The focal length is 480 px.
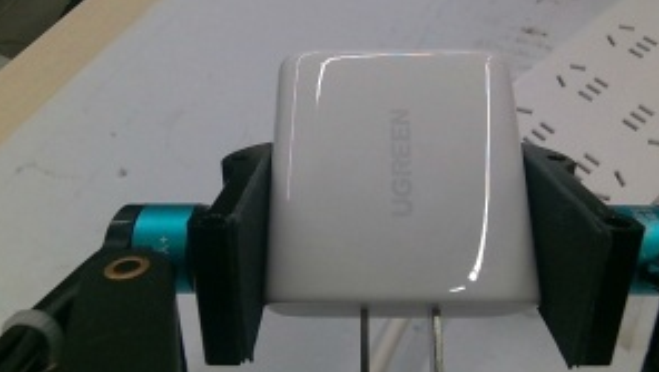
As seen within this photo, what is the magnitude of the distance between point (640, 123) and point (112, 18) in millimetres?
374

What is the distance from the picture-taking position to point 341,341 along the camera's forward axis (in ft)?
0.725

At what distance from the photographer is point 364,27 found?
0.325 meters

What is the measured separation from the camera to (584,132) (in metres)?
0.225

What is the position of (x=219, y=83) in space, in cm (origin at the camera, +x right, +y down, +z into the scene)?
(-7.1, -6.7, 31.7)

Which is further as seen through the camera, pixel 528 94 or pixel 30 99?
pixel 30 99

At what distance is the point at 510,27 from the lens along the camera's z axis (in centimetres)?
30.7

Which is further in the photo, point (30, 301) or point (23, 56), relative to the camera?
point (23, 56)

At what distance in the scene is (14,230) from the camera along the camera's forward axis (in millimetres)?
281

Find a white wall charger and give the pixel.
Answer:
(397, 186)

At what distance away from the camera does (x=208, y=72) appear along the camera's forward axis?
1.065 feet

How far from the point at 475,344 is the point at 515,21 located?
211mm

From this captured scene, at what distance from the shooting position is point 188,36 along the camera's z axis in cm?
34.6

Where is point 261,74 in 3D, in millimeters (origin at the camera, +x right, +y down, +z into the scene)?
(-44, -73, 316)

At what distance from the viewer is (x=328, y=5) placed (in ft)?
1.122

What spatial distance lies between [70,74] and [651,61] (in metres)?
0.377

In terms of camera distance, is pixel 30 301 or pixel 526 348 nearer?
pixel 526 348

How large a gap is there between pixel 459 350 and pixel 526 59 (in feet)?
0.601
